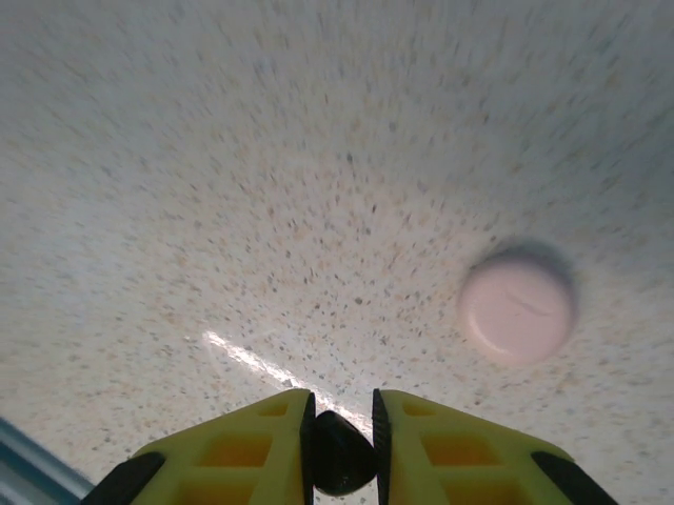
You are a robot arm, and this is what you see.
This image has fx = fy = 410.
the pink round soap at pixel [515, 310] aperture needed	4.8 cm.
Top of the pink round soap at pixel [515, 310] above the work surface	1.9 cm.
